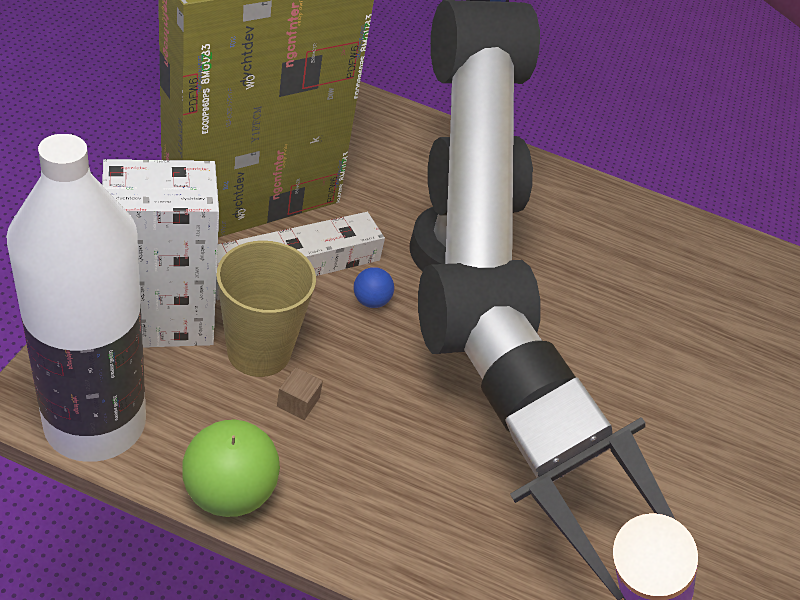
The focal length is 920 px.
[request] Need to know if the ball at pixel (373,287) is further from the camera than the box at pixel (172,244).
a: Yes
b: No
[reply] a
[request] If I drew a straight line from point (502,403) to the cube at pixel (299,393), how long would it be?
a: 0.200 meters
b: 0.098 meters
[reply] a
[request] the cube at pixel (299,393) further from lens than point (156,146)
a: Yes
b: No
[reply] b
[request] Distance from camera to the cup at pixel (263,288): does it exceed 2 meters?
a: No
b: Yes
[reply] a
